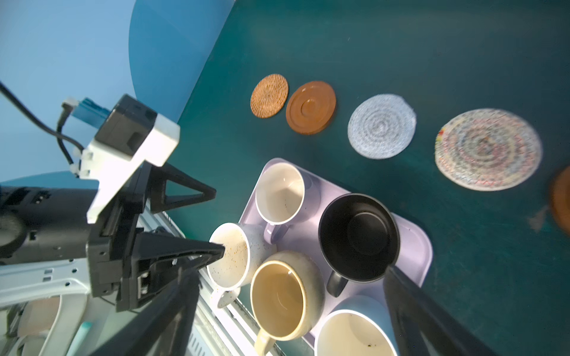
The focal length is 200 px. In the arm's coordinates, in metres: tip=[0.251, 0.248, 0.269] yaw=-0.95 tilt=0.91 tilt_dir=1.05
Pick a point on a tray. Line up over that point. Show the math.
Tray: at (299, 240)
Going straight down, the gripper lands at: (361, 251)
Gap right in the picture ≈ -0.106 m
Gap up in the picture ≈ 0.014 m
Picture right, in the arm's axes = (cos(yaw), sin(yaw)) = (cos(-0.95), sin(-0.95)) = (0.582, -0.813)
Picture up, in the arm's axes = (-sin(yaw), cos(yaw)) = (0.813, 0.582)
Move = gap right × picture right + gap up × picture up = -0.106 × (0.582, -0.813) + 0.014 × (0.813, 0.582) = (-0.050, 0.094) m
New position = tip + move = (0.251, 0.248) + (-0.050, 0.094) = (0.201, 0.342) m
Length of the move = √((-0.050)² + 0.094²) = 0.106 m
Lined up to begin with (within 0.02 m)? 0.106 ≥ 0.02, so no
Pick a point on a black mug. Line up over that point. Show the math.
Black mug: at (359, 235)
Going straight down, the gripper lands at: (361, 251)
Gap right in the picture ≈ -0.001 m
Gap up in the picture ≈ 0.021 m
Picture right, in the arm's axes = (cos(yaw), sin(yaw)) = (cos(-0.95), sin(-0.95)) = (0.582, -0.813)
Picture up, in the arm's axes = (-sin(yaw), cos(yaw)) = (0.813, 0.582)
Move = gap right × picture right + gap up × picture up = -0.001 × (0.582, -0.813) + 0.021 × (0.813, 0.582) = (0.016, 0.013) m
New position = tip + move = (0.251, 0.248) + (0.016, 0.013) = (0.267, 0.261) m
Length of the move = √(0.016² + 0.013²) = 0.021 m
Lined up to begin with (within 0.02 m)? 0.021 ≥ 0.02, so no
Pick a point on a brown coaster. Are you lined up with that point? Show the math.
Brown coaster: at (270, 93)
Going straight down, the gripper lands at: (361, 251)
Gap right in the picture ≈ -0.168 m
Gap up in the picture ≈ 0.328 m
Picture right, in the arm's axes = (cos(yaw), sin(yaw)) = (cos(-0.95), sin(-0.95)) = (0.582, -0.813)
Picture up, in the arm's axes = (-sin(yaw), cos(yaw)) = (0.813, 0.582)
Move = gap right × picture right + gap up × picture up = -0.168 × (0.582, -0.813) + 0.328 × (0.813, 0.582) = (0.169, 0.327) m
New position = tip + move = (0.251, 0.248) + (0.169, 0.327) = (0.420, 0.575) m
Length of the move = √(0.169² + 0.327²) = 0.368 m
Lined up (within 0.02 m)? 0.368 ≥ 0.02, so no
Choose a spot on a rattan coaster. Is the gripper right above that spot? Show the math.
Rattan coaster: at (487, 144)
Going straight down, the gripper lands at: (361, 251)
Gap right in the picture ≈ 0.176 m
Gap up in the picture ≈ 0.126 m
Picture right, in the arm's axes = (cos(yaw), sin(yaw)) = (cos(-0.95), sin(-0.95)) = (0.582, -0.813)
Picture up, in the arm's axes = (-sin(yaw), cos(yaw)) = (0.813, 0.582)
Move = gap right × picture right + gap up × picture up = 0.176 × (0.582, -0.813) + 0.126 × (0.813, 0.582) = (0.205, -0.070) m
New position = tip + move = (0.251, 0.248) + (0.205, -0.070) = (0.456, 0.178) m
Length of the move = √(0.205² + (-0.070)²) = 0.217 m
Lined up (within 0.02 m)? 0.217 ≥ 0.02, so no
